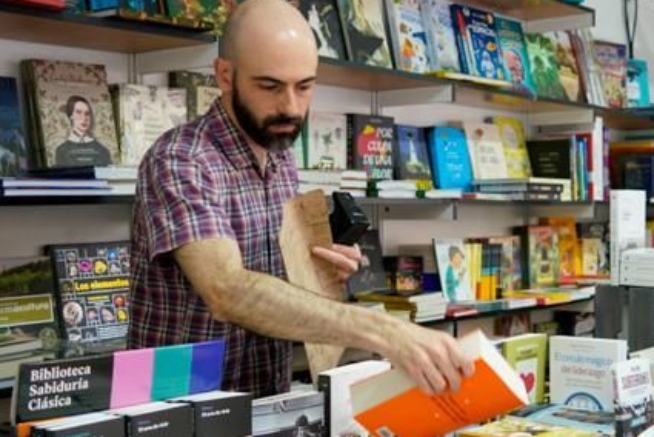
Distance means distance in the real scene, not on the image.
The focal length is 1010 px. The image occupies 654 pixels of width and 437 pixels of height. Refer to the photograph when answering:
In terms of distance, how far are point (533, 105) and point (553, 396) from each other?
320 centimetres

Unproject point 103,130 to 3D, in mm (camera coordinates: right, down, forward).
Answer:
(-670, -267, 3139)

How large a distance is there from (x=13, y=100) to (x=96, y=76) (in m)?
0.28

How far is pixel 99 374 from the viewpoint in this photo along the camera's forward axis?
1.61 m

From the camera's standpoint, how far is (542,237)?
5.10 m

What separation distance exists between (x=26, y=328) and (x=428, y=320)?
1706mm

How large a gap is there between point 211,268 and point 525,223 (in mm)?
3506

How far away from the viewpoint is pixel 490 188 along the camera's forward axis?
182 inches

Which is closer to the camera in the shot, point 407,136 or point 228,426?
point 228,426

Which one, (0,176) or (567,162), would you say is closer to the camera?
(0,176)

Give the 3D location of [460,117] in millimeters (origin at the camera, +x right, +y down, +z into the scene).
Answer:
(678, -507, 5056)

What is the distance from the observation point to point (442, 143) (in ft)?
15.3

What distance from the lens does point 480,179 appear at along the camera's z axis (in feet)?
15.9

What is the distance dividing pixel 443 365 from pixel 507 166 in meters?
3.59

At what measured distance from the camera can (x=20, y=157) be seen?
116 inches

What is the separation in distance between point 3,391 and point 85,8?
114 centimetres

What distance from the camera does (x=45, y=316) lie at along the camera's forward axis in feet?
9.91

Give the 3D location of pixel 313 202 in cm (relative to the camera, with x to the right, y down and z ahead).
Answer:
(-3, -4, 233)

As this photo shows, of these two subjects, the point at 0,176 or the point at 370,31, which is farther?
the point at 370,31

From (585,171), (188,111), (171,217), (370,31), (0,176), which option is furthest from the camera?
(585,171)

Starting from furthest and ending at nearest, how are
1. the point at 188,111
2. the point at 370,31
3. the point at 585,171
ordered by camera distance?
the point at 585,171, the point at 370,31, the point at 188,111

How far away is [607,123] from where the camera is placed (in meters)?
5.97

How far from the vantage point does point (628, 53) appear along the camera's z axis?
21.1 feet
